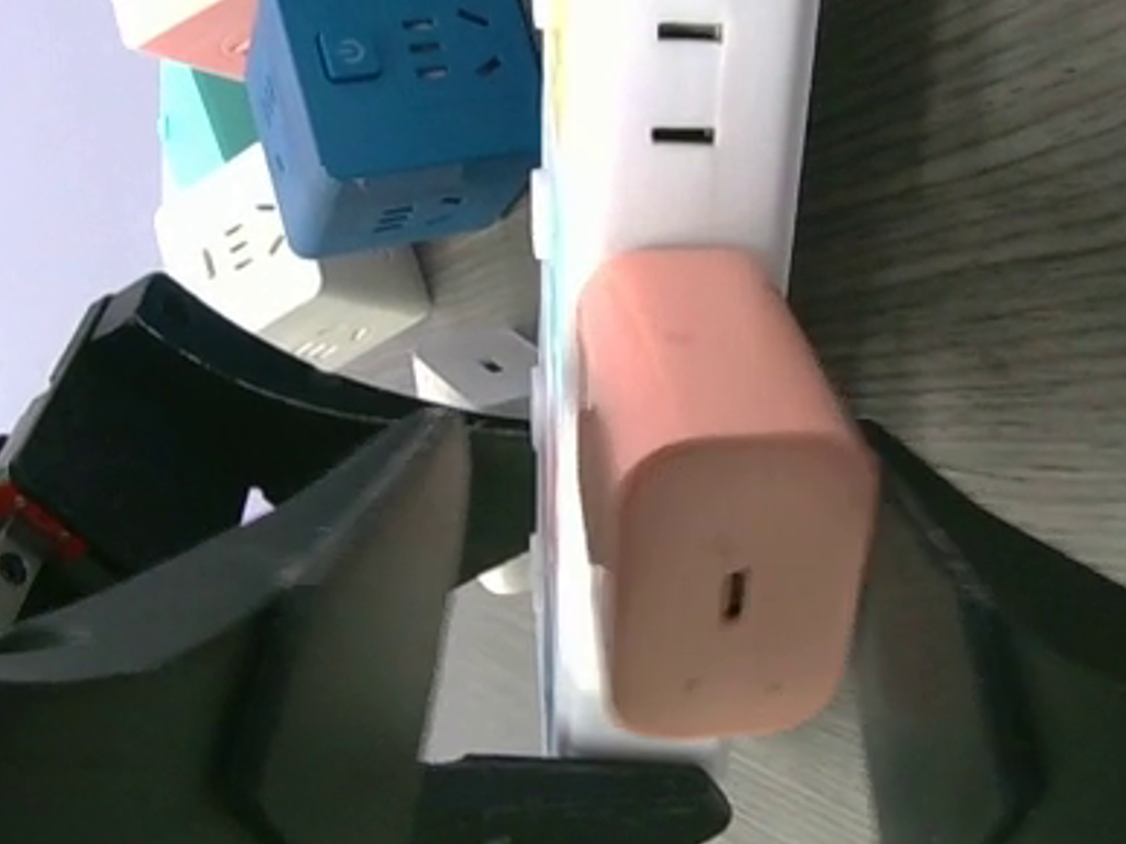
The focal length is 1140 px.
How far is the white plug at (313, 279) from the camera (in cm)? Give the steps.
Physical span ≈ 8.6 cm
Edges: (181, 189), (395, 336)
Apparent span = √((395 - 181)² + (336 - 189)²) = 260 px
Distance = focal length × physical span / apparent span = 1140 × 8.6 / 260 = 37.7 cm
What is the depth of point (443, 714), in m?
0.51
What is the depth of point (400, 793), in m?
0.12
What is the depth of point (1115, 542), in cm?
15.2
